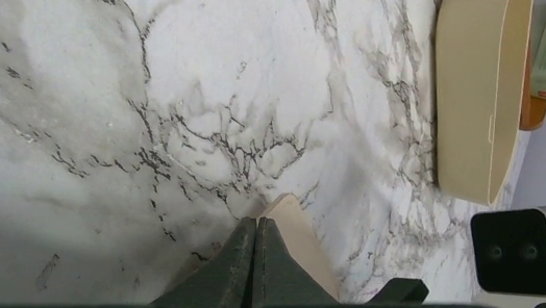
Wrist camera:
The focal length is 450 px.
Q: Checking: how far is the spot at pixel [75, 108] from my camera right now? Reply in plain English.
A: Roughly 111 mm from the viewpoint.
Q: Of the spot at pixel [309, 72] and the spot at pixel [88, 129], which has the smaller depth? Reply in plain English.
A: Going with the spot at pixel [88, 129].
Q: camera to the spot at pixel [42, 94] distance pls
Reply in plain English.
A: It's about 104 mm away.
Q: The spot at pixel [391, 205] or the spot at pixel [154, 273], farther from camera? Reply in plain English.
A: The spot at pixel [391, 205] is deeper.
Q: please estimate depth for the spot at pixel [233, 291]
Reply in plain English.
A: About 84 mm.
